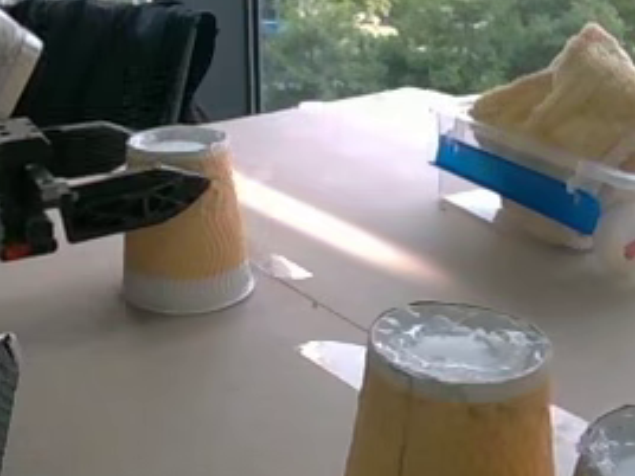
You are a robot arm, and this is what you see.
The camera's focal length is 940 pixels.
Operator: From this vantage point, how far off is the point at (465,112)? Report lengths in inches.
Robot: Its depth is about 23.7 inches.
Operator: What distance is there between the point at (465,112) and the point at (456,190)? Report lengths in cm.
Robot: I'd say 8.1 centimetres.
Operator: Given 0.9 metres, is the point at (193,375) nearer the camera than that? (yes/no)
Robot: Yes.
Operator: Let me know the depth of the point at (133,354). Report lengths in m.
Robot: Estimated at 0.450 metres.
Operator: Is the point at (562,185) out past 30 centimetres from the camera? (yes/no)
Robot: Yes.
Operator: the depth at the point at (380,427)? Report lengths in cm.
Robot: It's about 27.5 centimetres away.
